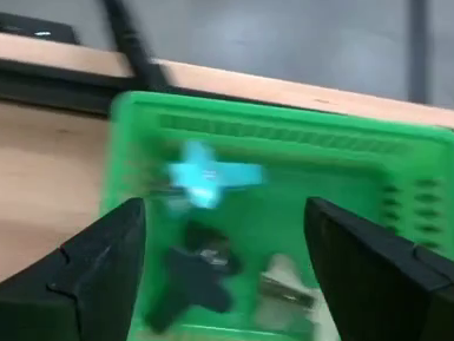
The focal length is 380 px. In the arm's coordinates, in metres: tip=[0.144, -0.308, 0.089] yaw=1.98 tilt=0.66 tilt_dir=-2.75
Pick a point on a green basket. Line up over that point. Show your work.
Green basket: pixel (423, 170)
Going straight down, the gripper lands at: (213, 236)
Error right in the picture: about 0.100 m
Error up in the picture: about 0.030 m
Picture right, in the arm's axes = (cos(yaw), sin(yaw)) = (cos(1.98), sin(1.98)) = (-0.398, 0.917)
Picture up, in the arm's axes = (-sin(yaw), cos(yaw)) = (-0.917, -0.398)
Move = error right * picture right + error up * picture up = 0.100 * (-0.398, 0.917) + 0.030 * (-0.917, -0.398) = (-0.067, 0.080) m
Goal = tip + move = (0.144, -0.308) + (-0.067, 0.080) = (0.077, -0.228) m
Length of the move = sqrt((-0.067)^2 + 0.080^2) = 0.104 m
Lined up before the move (within 0.02 m)? 0.104 >= 0.02, so no
